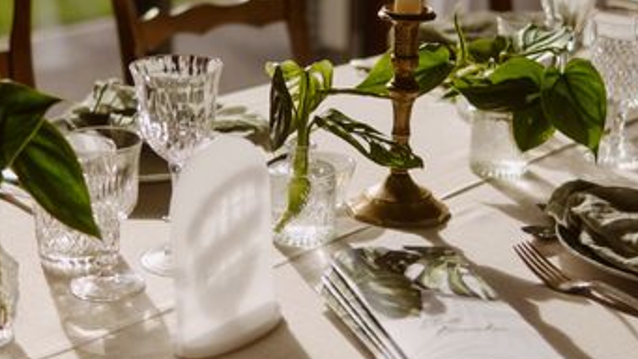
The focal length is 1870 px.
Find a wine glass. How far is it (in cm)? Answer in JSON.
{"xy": [174, 118], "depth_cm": 152.2}
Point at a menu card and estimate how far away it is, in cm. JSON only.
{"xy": [440, 331], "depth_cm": 133.6}
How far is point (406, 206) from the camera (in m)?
1.600
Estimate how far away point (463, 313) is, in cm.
136.4
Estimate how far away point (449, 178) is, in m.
1.720
